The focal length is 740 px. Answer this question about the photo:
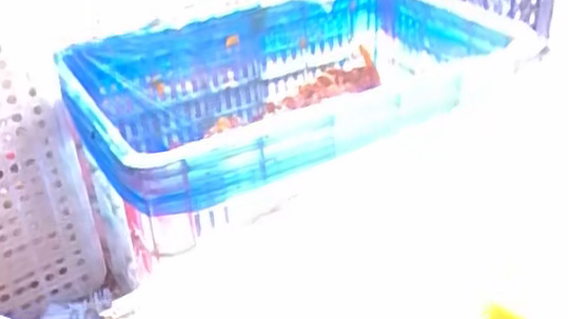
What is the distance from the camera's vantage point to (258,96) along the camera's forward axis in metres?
1.087

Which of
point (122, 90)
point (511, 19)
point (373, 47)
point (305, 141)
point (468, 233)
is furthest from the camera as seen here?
point (511, 19)

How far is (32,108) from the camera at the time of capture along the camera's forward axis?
0.797 metres

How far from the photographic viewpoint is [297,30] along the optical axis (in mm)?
1069

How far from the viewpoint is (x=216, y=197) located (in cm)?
71.5

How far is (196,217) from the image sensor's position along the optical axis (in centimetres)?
72.3

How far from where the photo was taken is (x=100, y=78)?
3.155ft

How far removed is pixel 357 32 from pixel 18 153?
0.526m

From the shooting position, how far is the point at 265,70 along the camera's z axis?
42.53 inches

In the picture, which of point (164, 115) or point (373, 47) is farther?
point (373, 47)

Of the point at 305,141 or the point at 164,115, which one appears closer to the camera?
the point at 305,141

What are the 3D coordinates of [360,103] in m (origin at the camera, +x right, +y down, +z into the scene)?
(0.075, -0.055, 0.732)

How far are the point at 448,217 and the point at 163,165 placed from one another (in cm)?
33.4

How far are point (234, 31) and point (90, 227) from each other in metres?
0.325

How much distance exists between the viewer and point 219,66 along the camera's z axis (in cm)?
102.6

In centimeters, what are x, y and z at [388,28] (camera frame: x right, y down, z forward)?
(14.7, -18.5, 105.6)

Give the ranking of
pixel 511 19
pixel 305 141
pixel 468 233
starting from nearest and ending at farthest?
1. pixel 305 141
2. pixel 468 233
3. pixel 511 19

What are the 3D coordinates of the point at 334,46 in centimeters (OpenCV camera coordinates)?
(7.5, -16.7, 110.2)

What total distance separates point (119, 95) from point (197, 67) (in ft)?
0.371

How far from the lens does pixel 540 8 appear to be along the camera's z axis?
4.746 ft

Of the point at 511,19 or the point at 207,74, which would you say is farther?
the point at 511,19

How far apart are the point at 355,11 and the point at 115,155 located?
52.3 centimetres

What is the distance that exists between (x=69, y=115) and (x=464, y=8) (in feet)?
2.839
